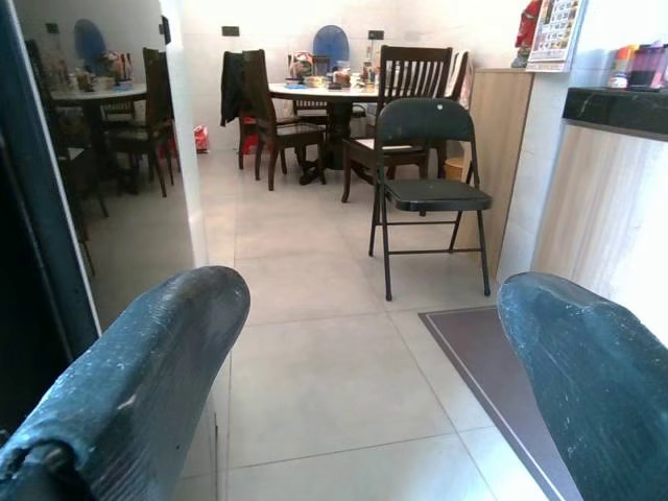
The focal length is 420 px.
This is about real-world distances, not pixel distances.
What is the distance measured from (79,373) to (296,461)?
3.377 ft

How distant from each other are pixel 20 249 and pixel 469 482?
3.290 feet

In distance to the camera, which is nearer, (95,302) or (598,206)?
(95,302)

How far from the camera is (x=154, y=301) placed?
2.91 inches

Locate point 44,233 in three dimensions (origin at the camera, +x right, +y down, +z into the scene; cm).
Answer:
(-14.8, -0.7, 21.3)

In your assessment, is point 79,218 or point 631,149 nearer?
point 79,218

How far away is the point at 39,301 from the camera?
22.1 cm

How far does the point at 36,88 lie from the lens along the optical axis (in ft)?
0.642

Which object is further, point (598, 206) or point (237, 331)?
point (598, 206)

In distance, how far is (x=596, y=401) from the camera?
70mm

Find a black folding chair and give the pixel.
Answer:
(424, 187)

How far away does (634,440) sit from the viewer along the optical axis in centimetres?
6.5

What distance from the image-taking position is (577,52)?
1340 mm

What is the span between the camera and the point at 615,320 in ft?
0.229

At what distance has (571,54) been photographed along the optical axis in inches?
53.23

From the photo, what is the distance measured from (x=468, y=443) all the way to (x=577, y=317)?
1.102m

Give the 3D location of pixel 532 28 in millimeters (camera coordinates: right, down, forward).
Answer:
(737, -816, 1564)

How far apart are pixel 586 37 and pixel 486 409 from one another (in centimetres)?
117.9
